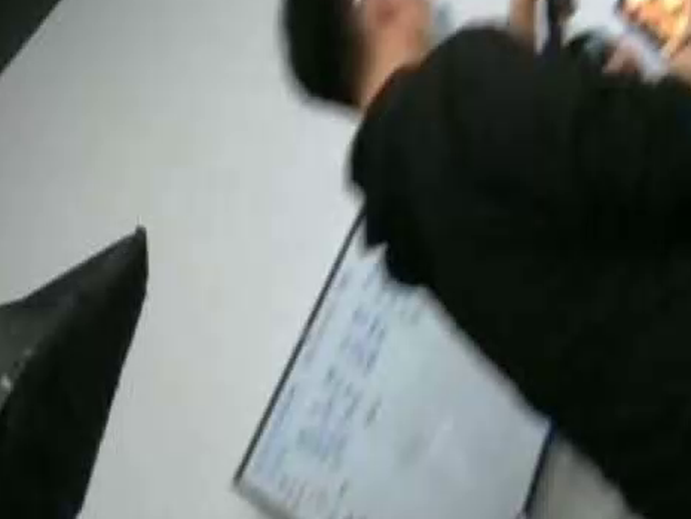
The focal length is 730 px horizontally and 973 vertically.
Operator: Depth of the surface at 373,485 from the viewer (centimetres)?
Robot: 251.9 centimetres
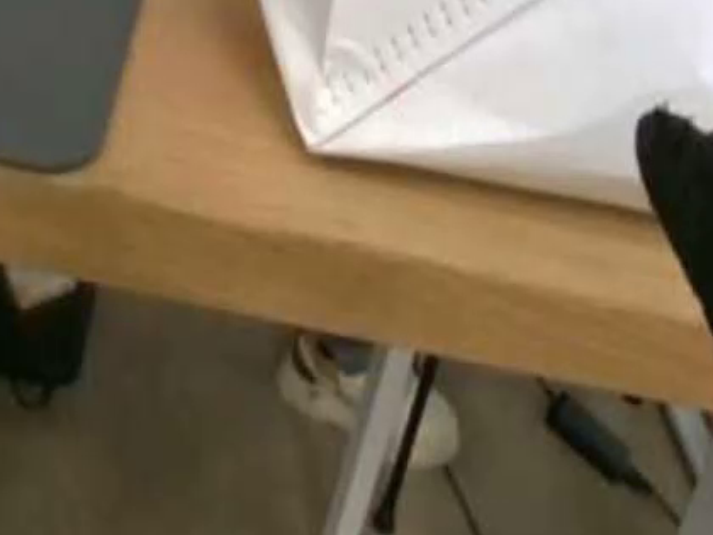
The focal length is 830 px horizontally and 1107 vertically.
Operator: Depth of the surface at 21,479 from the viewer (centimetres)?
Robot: 105.8 centimetres
